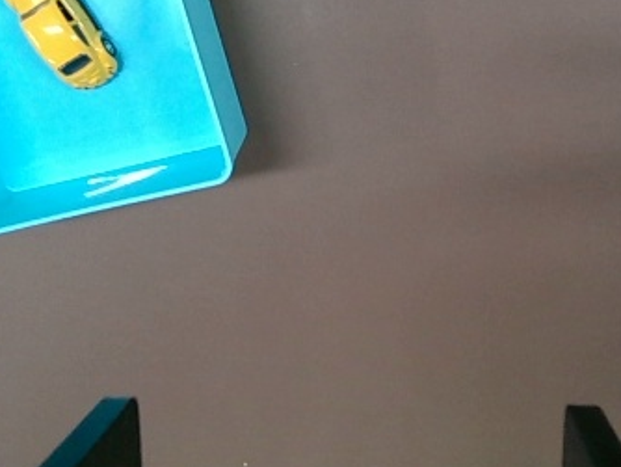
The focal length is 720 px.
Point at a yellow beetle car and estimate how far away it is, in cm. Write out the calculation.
Location: (60, 26)
Edge pixels: (34, 44), (87, 9)
Size in the image = √((87 - 34)² + (44 - 9)²) = 64 px
Actual size ≈ 4.8 cm
Distance = focal length · actual size / size in the image = 720 · 4.8 / 64 = 54.0 cm
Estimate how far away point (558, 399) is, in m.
0.67
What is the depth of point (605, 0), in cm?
57.6
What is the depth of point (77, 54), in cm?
56.2
